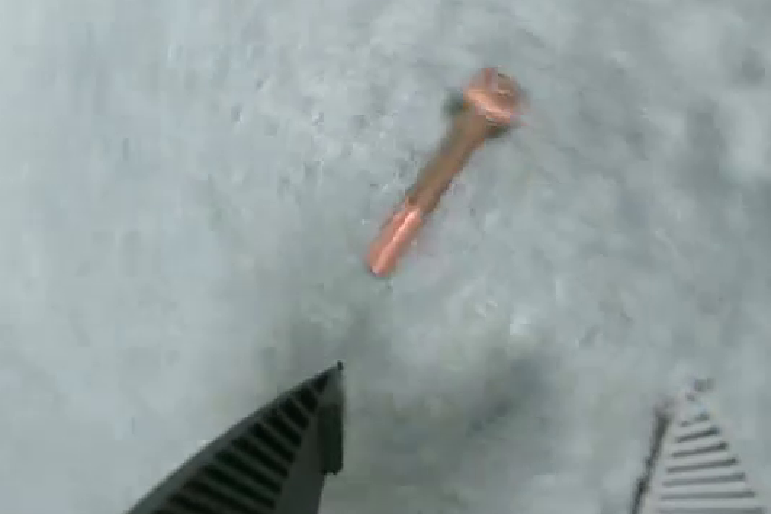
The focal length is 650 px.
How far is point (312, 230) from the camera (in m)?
0.242
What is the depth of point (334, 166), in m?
0.232
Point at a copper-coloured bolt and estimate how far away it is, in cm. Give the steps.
Location: (436, 183)
Opposite edges: (372, 243), (511, 77)
Apparent size = √((511 - 372)² + (243 - 77)²) = 217 px
Real size ≈ 7.0 cm
Distance = focal length × real size / apparent size = 650 × 7.0 / 217 = 21.0 cm
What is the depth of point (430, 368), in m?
0.220
